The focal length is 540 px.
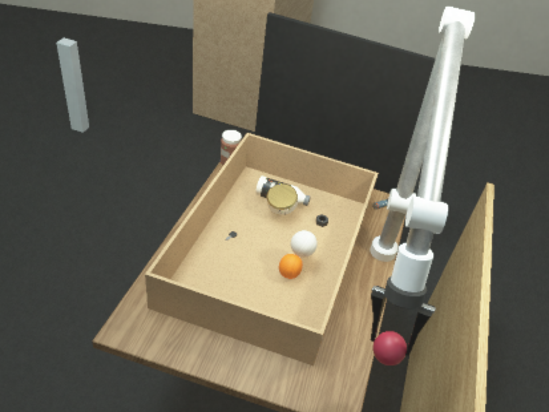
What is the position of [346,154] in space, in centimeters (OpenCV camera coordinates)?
(26.3, -18.6, 197.0)

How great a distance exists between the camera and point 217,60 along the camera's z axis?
2.71 metres

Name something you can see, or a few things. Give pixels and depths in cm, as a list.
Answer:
- can (282,198): 147.4 cm
- ball (390,348): 101.4 cm

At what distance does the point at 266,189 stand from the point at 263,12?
1254 millimetres

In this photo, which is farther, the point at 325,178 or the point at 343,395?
the point at 325,178

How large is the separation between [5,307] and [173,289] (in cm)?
105.6

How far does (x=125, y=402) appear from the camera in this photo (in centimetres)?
171.0

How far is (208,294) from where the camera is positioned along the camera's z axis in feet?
3.76

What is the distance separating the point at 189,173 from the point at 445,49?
1.68 m

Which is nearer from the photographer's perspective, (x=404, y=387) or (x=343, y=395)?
(x=343, y=395)

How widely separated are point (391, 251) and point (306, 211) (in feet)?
0.91

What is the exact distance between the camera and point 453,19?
1123 millimetres

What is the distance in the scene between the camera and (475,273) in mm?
1337

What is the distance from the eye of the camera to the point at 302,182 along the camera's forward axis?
1640mm

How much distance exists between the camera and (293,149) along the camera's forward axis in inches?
62.11

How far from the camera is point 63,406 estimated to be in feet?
5.52

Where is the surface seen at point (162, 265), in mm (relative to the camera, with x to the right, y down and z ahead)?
(-251, 134, 1234)
